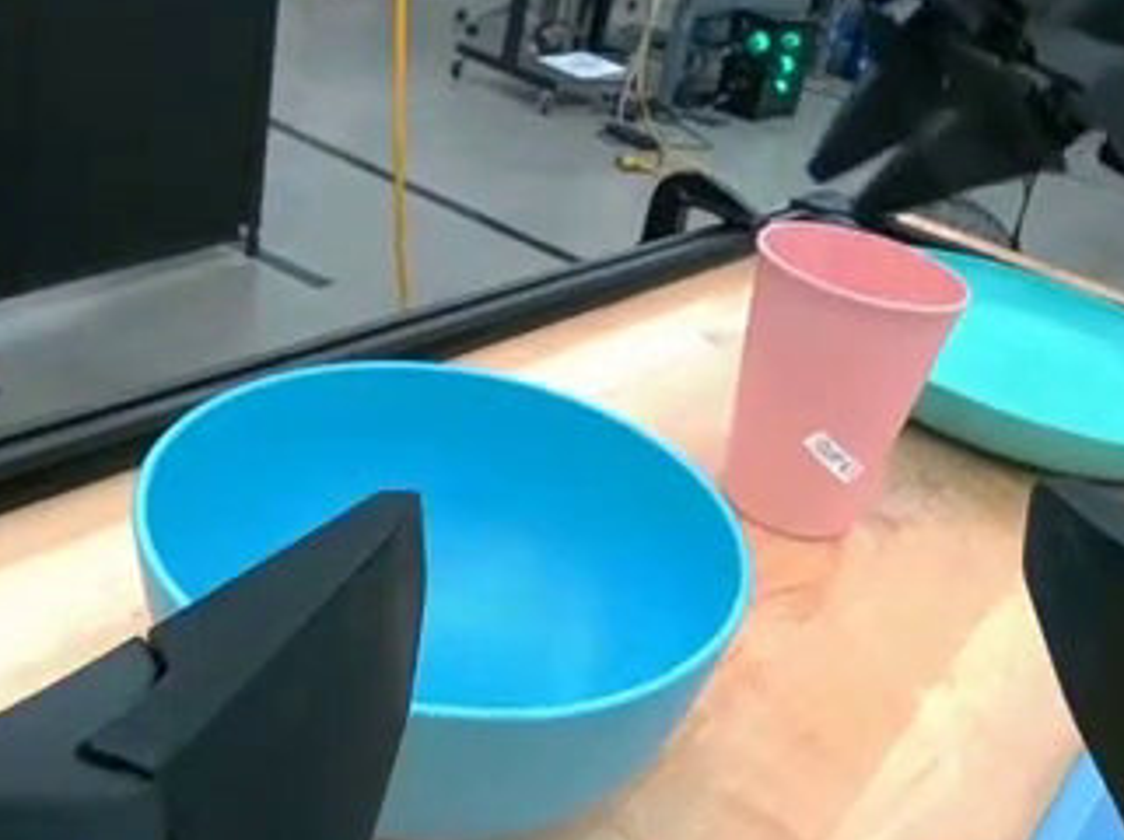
Suppose the image is mirrored across its vertical midline. Is the cup then left or right of centre?
A. left
B. right
Answer: A. left
Sliding the cup straight sideways out of the frame, which way is the shorter trip, left or right?
A. right
B. left
Answer: A. right
